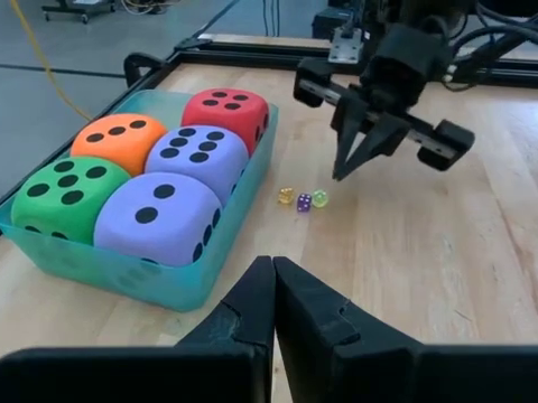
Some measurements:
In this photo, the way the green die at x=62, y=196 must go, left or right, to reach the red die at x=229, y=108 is right.
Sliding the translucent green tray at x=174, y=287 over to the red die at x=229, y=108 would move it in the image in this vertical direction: up.
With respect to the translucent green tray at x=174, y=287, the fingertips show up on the right side of the frame.
